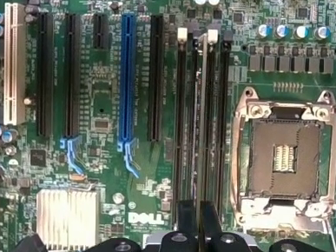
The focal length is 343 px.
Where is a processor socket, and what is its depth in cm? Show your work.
Location: (284, 152)
Edge pixels: (281, 228), (287, 102)
Apparent size = √((287 − 281)² + (228 − 102)²) = 126 px
Real size ≈ 9.1 cm
Depth = focal length × real size / apparent size = 343 × 9.1 / 126 = 24.8 cm
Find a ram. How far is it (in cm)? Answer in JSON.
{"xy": [201, 122], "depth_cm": 24.8}
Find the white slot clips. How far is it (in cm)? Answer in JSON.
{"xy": [214, 35], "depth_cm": 23.0}
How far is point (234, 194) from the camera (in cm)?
25.1
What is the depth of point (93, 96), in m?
0.254
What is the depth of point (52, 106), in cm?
25.4
